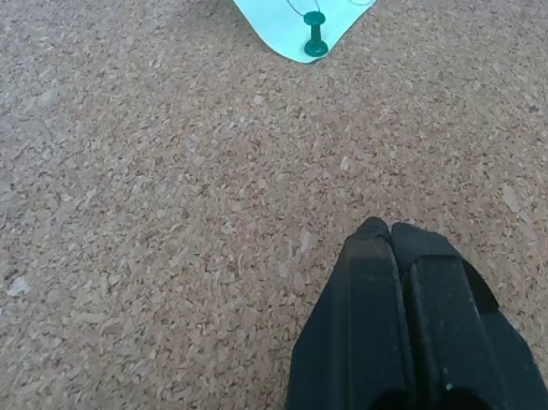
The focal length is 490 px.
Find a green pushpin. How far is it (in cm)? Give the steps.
Pixel: (316, 47)
Edges: (316, 11), (316, 56)
Size in pixels = 56 - 11 = 45 px
Real size ≈ 1.4 cm
Depth = focal length × real size / size in pixels = 490 × 1.4 / 45 = 15.2 cm
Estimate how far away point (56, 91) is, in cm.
14.8
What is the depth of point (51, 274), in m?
0.11
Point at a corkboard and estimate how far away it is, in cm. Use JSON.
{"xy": [165, 182], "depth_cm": 12.3}
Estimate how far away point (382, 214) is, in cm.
11.6
